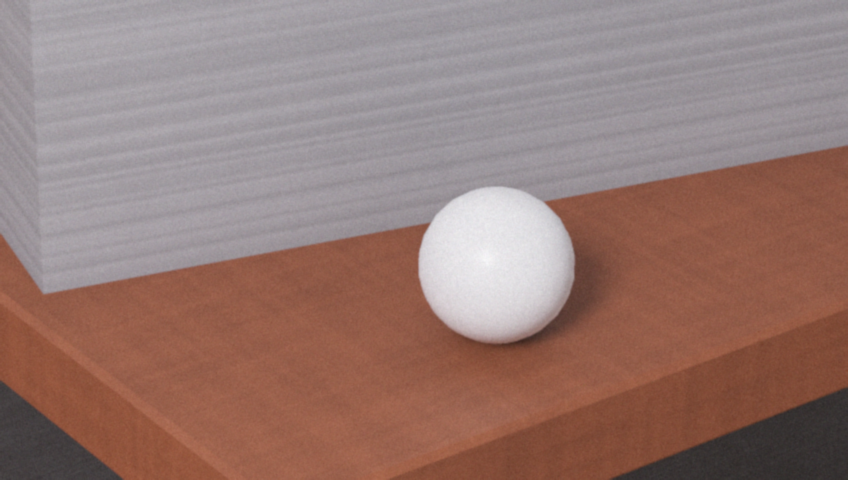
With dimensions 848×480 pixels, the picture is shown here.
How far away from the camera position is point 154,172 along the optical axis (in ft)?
3.00

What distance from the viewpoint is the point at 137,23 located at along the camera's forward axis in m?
0.89

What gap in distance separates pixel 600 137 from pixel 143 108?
5.82 inches

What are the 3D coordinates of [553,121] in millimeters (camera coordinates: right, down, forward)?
(38, -35, 961)

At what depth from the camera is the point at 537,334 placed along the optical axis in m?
0.90

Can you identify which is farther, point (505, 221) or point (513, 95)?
point (513, 95)

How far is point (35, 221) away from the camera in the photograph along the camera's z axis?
2.985 ft

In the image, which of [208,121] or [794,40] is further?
[794,40]

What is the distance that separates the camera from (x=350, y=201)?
944 millimetres

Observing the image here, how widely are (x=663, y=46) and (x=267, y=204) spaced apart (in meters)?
0.13

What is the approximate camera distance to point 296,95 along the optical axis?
3.023 ft

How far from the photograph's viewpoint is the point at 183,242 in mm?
927

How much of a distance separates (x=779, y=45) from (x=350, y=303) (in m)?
0.17

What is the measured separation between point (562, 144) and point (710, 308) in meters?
0.08

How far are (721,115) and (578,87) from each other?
0.05 metres

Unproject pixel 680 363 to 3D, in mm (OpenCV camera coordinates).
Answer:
(70, 34, 886)

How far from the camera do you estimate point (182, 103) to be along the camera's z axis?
35.73 inches

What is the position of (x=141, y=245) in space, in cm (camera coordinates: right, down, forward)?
(-8.0, 0.2, 92.2)

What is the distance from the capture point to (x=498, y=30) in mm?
940

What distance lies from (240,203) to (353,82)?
0.156 feet
